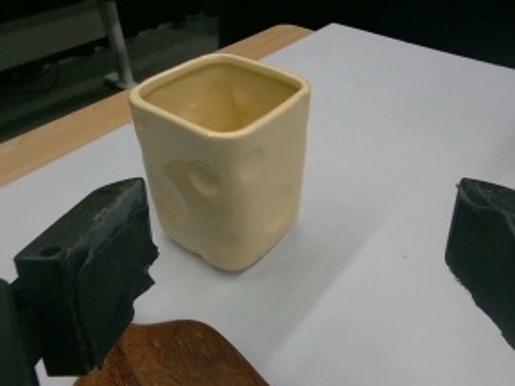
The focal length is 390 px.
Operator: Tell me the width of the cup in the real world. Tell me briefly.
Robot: The true width of the cup is 94 mm.
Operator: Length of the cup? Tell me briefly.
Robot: Judging from the image, the cup is about 132 mm long.
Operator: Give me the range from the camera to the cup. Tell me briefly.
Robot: The range from the camera to the cup is 270 mm.
